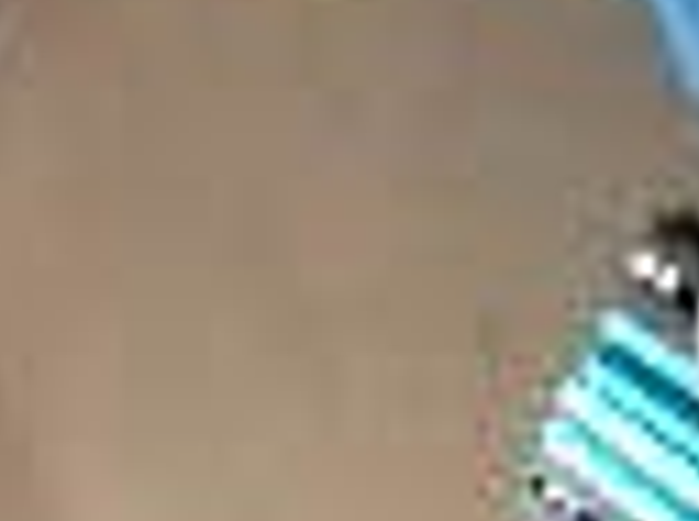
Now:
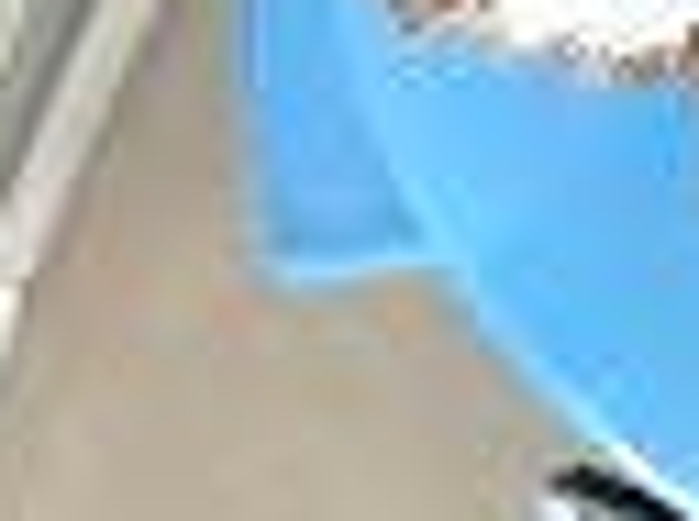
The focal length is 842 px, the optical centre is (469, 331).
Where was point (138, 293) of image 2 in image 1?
out of view
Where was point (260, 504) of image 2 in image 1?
[230, 209]
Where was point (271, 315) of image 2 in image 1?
out of view
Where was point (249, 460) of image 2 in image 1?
[224, 158]
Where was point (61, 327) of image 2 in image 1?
out of view
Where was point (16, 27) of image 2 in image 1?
out of view
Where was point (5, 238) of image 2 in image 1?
out of view
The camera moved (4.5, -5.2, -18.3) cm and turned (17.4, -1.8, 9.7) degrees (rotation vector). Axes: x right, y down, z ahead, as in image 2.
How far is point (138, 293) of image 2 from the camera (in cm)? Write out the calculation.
Same point in image 1: out of view, so can't triangulate
Estimated depth ≈ 213.3 cm
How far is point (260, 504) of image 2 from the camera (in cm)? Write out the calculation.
Same point in image 1: (230, 209)
Lens distortion: small
Without the rotation = (230, 209) rotated by (-17.4, 1.8, -9.7) degrees = (261, 506)
Parallax in y = 506 - 504 = 2 px, too small to triangulate
Estimated depth ≈ 189.4 cm
